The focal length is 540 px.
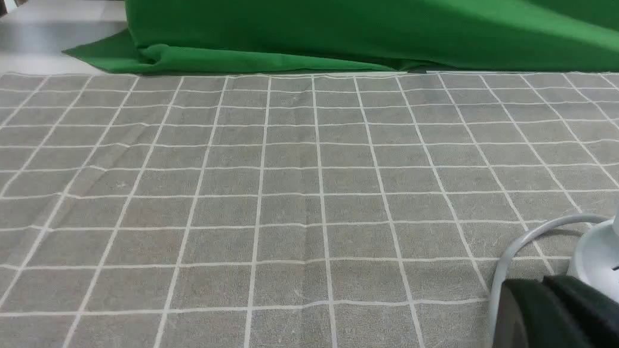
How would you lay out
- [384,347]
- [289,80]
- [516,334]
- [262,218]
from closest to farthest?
[516,334] < [384,347] < [262,218] < [289,80]

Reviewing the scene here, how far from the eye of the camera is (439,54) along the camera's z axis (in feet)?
2.04

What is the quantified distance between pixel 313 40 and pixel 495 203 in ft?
1.01

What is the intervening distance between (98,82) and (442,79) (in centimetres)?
38.4

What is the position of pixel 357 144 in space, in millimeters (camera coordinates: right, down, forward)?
(44, -27, 489)

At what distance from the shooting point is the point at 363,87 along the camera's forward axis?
591mm

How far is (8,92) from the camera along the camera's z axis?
59.5 cm

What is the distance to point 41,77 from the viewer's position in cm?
62.8

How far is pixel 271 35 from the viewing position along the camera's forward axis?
62.6 centimetres

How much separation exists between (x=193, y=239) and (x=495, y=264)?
0.684ft

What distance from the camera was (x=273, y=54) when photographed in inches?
24.72

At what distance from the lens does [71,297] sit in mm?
342

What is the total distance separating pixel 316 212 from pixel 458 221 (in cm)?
10.6

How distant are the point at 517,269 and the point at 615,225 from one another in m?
0.07

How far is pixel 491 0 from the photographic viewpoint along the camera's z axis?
0.60 metres

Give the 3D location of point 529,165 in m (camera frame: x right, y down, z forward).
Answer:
(0.188, -0.007, 0.453)

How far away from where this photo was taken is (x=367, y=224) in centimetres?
39.3

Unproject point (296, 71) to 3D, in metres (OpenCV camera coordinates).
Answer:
(-0.015, -0.119, 0.629)

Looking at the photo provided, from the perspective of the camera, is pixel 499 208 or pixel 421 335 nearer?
pixel 421 335

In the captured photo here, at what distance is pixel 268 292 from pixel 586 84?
1.473 ft

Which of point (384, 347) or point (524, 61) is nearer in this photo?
point (384, 347)

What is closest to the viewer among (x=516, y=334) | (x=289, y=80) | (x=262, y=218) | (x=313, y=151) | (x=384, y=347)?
(x=516, y=334)
